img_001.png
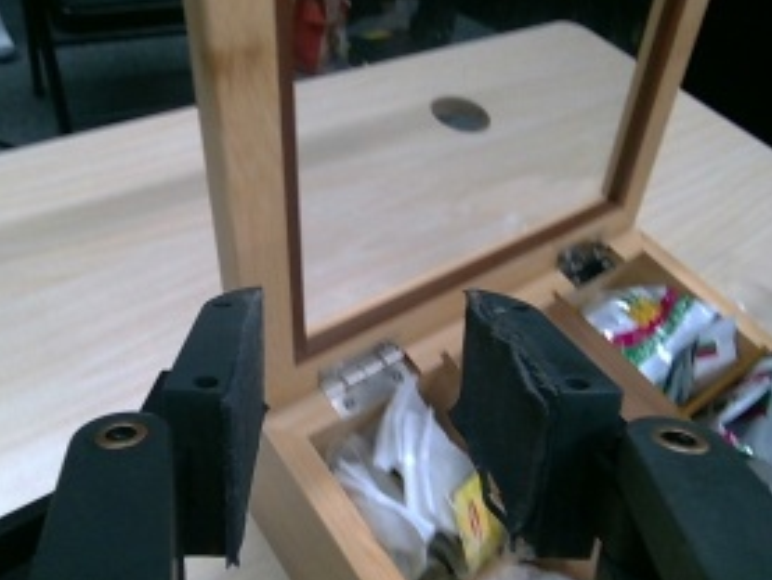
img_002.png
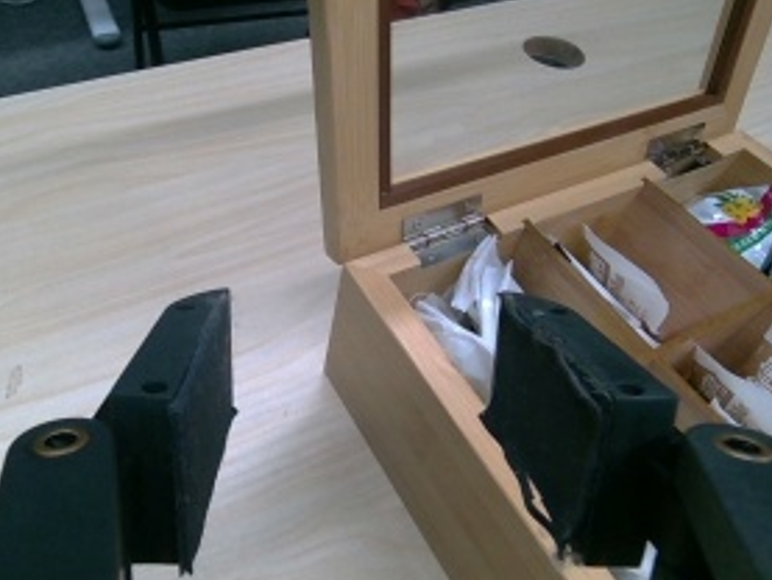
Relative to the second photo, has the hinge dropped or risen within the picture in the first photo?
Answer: dropped
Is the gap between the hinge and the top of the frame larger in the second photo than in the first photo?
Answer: no
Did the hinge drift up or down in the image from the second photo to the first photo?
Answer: down
